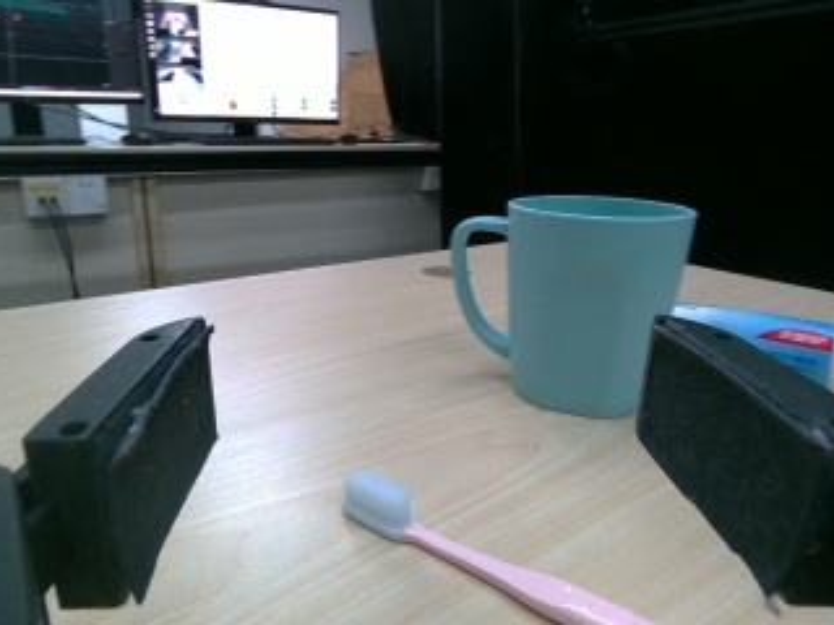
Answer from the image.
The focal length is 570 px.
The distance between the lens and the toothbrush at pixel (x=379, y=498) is 19.7 cm.
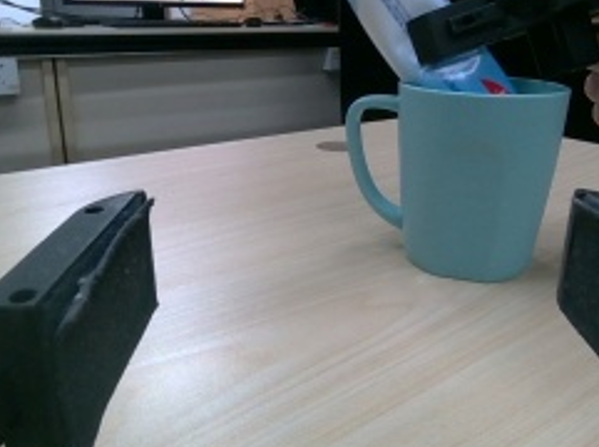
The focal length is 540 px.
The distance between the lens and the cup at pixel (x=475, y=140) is 25.9 cm.
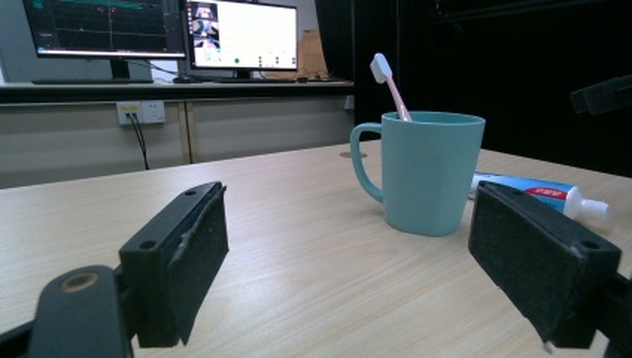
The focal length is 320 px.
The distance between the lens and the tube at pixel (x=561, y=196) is 30.2 cm.
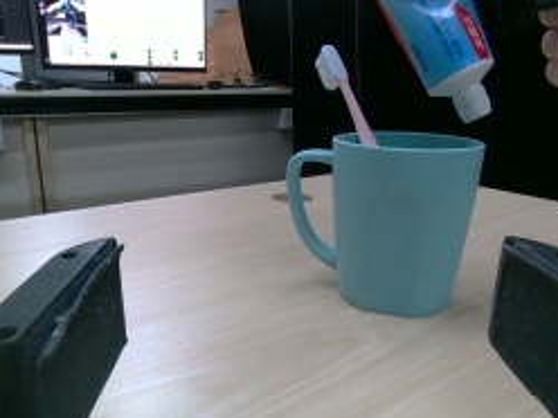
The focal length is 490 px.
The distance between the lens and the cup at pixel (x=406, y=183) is 25.9 cm.
